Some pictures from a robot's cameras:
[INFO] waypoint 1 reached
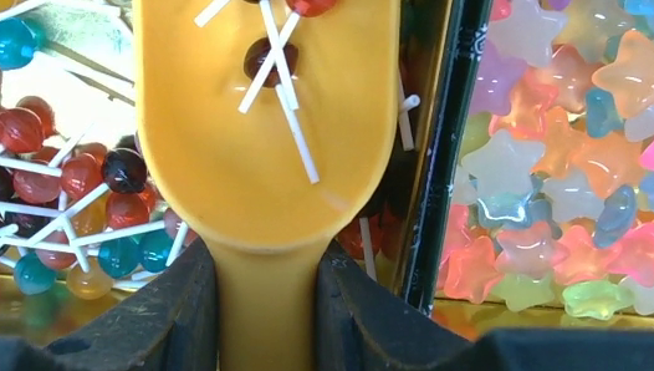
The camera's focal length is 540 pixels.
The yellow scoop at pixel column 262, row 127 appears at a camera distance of 0.14 metres.
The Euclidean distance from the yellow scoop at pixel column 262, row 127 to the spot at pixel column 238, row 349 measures 0.06 metres.
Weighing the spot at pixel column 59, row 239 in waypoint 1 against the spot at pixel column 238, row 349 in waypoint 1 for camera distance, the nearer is the spot at pixel column 238, row 349 in waypoint 1.
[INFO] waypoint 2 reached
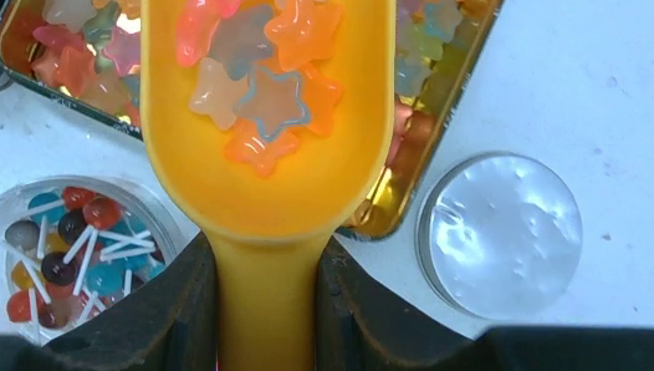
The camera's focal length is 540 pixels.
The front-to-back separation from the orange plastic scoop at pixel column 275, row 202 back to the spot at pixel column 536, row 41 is 0.17 metres.
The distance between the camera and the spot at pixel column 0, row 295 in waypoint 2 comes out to 0.23 metres.
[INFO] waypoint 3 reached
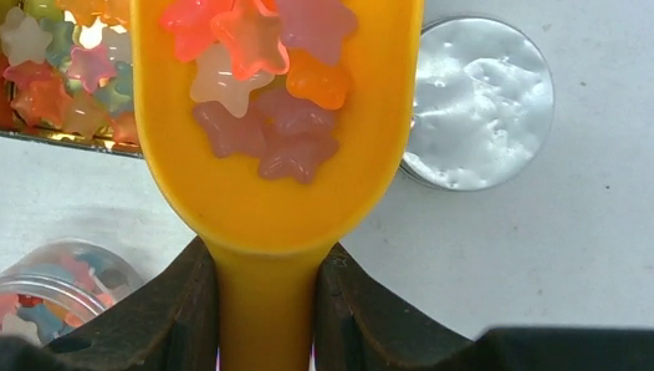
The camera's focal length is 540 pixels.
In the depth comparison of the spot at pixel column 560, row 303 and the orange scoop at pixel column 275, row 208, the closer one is the orange scoop at pixel column 275, row 208.
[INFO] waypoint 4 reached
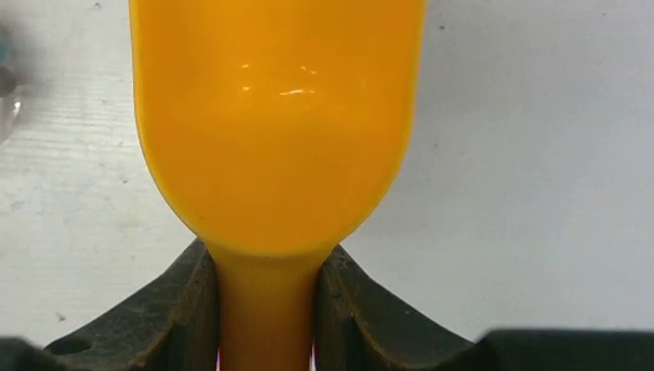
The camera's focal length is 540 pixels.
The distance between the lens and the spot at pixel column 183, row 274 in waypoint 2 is 0.11 metres.
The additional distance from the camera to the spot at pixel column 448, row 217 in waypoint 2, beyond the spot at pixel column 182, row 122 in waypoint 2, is 0.15 metres.
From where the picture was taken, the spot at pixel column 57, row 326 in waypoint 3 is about 0.22 metres away.
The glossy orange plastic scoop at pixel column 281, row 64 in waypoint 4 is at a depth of 0.11 metres.
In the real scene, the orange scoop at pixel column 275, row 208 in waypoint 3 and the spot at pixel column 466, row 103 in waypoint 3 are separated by 0.17 metres, point to point.
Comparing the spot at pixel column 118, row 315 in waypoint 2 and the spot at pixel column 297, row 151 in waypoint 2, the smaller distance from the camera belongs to the spot at pixel column 118, row 315 in waypoint 2.
